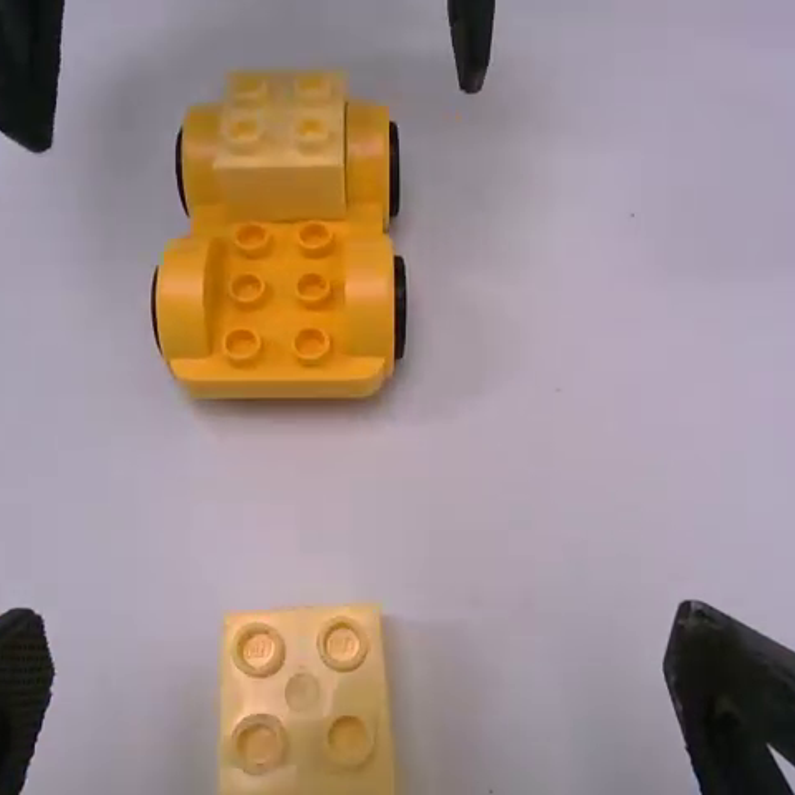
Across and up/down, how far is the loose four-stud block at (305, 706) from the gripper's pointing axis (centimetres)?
Left by 0.9 cm, then down by 3.0 cm.
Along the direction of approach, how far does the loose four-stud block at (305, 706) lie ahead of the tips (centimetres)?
Approx. 1.3 cm.
